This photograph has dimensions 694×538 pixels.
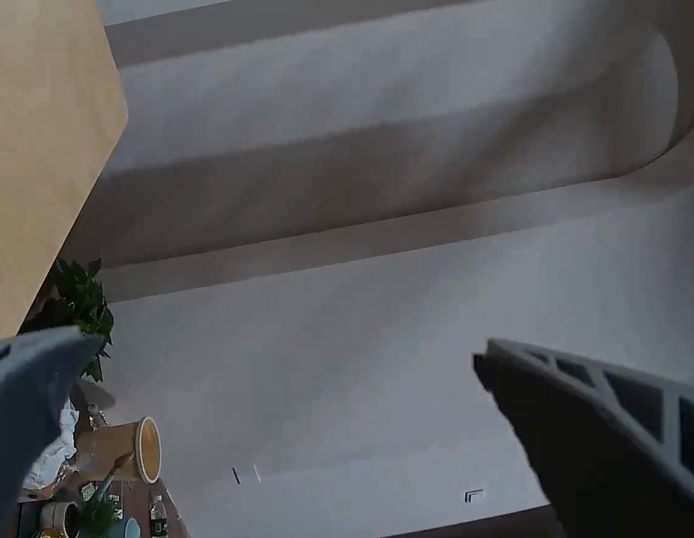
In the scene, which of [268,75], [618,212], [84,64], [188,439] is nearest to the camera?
[84,64]

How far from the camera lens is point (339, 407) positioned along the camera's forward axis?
219.1 centimetres

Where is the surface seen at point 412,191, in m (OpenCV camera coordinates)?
(0.212, -0.234, 1.888)

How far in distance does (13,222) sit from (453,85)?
157.9 centimetres

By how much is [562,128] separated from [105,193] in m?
1.417

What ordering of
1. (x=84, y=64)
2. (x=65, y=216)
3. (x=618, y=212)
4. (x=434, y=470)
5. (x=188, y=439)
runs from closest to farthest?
1. (x=65, y=216)
2. (x=84, y=64)
3. (x=618, y=212)
4. (x=188, y=439)
5. (x=434, y=470)

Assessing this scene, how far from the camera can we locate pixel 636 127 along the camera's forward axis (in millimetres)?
1859

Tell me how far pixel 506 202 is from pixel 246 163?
82.0 centimetres

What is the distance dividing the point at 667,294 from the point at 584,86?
31.44 inches

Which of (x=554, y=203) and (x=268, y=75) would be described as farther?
(x=554, y=203)

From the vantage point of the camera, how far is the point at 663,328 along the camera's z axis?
2.166 meters

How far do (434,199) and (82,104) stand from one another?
1.623m

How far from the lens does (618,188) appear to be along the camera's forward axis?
188.8 cm

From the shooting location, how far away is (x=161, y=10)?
4.121 feet

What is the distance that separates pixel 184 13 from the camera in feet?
4.767

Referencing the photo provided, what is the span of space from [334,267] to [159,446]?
1.009m

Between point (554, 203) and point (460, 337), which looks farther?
point (460, 337)

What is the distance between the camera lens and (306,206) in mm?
1869

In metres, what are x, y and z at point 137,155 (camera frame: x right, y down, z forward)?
(-0.613, -0.320, 1.681)

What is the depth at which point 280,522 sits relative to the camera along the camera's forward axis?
2.961 m

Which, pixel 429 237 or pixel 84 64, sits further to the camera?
pixel 429 237

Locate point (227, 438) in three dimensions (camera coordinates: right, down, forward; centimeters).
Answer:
(-42.7, 63.1, 222.3)

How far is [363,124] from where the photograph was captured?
1.724 meters
